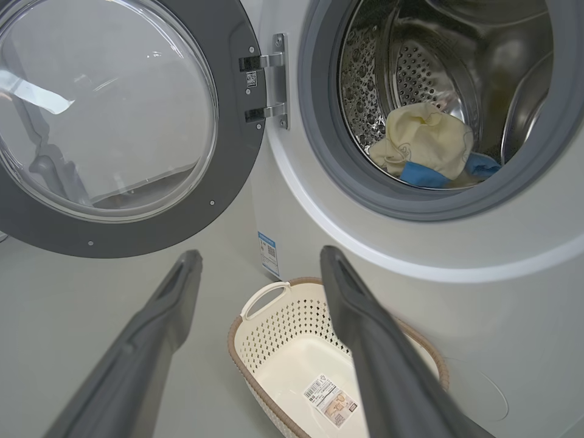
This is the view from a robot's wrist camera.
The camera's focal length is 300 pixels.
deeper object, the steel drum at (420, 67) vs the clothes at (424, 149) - The steel drum.
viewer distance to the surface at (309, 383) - 528 mm.
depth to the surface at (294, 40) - 416 mm.
